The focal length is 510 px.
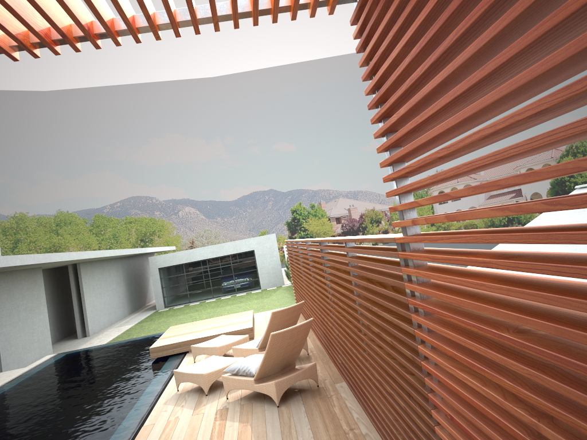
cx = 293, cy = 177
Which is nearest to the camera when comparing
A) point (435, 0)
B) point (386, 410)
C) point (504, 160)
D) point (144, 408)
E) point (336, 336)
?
point (504, 160)

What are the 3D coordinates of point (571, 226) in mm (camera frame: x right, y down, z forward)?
(769, 136, 1399)

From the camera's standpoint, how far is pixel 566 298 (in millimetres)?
1322

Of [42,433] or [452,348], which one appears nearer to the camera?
[452,348]

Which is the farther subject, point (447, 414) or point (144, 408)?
point (144, 408)

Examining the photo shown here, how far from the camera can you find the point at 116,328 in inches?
843

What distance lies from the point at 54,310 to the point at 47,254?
27.7 feet

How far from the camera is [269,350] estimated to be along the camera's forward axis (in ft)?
18.9

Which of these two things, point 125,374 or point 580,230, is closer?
point 580,230

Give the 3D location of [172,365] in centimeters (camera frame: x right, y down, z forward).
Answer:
(-215, 332, 896)

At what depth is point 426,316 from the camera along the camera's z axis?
2.65 meters

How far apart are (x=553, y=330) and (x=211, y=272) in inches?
1043

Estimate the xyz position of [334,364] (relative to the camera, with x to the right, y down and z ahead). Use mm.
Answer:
(560, 2552, 6925)

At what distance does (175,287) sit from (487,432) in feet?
85.8

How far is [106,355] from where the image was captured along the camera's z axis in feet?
37.0

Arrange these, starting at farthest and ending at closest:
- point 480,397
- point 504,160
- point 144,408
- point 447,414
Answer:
1. point 144,408
2. point 447,414
3. point 480,397
4. point 504,160

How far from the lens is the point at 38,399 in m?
8.31

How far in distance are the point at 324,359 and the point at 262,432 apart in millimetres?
2463

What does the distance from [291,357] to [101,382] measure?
13.9ft

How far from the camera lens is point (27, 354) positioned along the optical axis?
48.9 ft

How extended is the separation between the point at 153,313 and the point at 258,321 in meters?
14.7

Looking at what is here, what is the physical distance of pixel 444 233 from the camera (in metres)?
2.27

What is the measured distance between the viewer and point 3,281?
14313 millimetres
